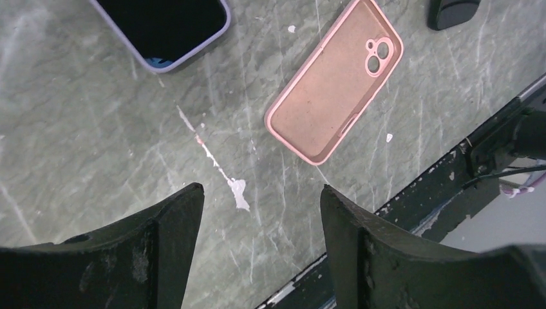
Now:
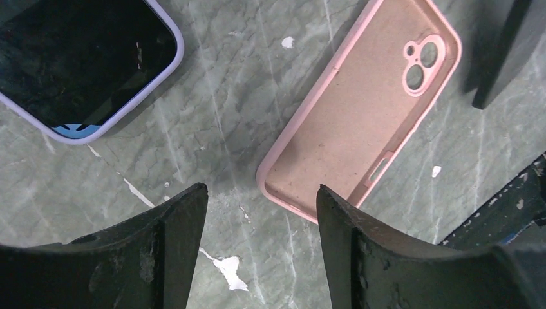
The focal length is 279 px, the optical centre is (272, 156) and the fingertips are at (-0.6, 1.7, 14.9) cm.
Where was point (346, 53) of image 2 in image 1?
[327, 40]
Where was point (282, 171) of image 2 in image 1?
[282, 117]
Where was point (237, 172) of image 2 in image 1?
[251, 113]
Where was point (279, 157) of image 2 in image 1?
[280, 106]
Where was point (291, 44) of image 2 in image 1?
[294, 30]
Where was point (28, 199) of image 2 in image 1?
[113, 110]
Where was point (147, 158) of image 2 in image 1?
[194, 93]
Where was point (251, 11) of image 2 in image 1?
[270, 6]
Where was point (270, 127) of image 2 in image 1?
[276, 84]
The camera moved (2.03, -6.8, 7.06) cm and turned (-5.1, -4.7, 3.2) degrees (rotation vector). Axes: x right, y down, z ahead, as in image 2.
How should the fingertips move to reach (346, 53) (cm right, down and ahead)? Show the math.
In image 1: (327, 40)
Lens distortion: small
Corrected for the turn = (327, 40) rotated by (5.1, 4.7, -3.2) degrees = (346, 3)
Parallax in y = 3 - 53 = -50 px
Pixels from centre = 3 - 156 = -153 px
Depth = (focal length * move down - pixels from centre * move ahead) / parallax = (279 * (-6.8) - (-153) * 7.06) / (-50) = (-1897.2 - (-1080.18)) / (-50) = -817.02 / (-50) = 16.3 cm
Right of the camera = (x - centre x) * depth / focal length = (346 - 272) * 16.3 / 279 = 4.3 cm
Down from the camera = (y - centre y) * depth / focal length = (53 - 156) * 16.3 / 279 = -6.0 cm
Offset = (right, down, depth) - fingertips = (4.3, -6.0, 16.3) - (-0.6, 1.7, 14.9) = (4.9, -7.7, 1.4) cm
Would closing now pinch that exact spot? no
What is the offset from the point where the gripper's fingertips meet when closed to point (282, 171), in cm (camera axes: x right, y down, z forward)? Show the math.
In image 1: (282, 117)
Lens distortion: small
Corrected for the turn = (282, 117) rotated by (5.1, 4.7, -3.2) degrees = (302, 90)
Parallax in y = 90 - 171 = -81 px
Pixels from centre = 90 - 156 = -66 px
Depth = (focal length * move down - pixels from centre * move ahead) / parallax = (279 * (-6.8) - (-66) * 7.06) / (-81) = (-1897.2 - (-465.96)) / (-81) = -1431.24 / (-81) = 17.7 cm
Right of the camera = (x - centre x) * depth / focal length = (282 - 272) * 17.7 / 279 = 0.6 cm
Down from the camera = (y - centre y) * depth / focal length = (171 - 156) * 17.7 / 279 = 1.0 cm
Offset = (right, down, depth) - fingertips = (0.6, 1.0, 17.7) - (-0.6, 1.7, 14.9) = (1.2, -0.7, 2.8) cm
Would closing now pinch that exact spot? no
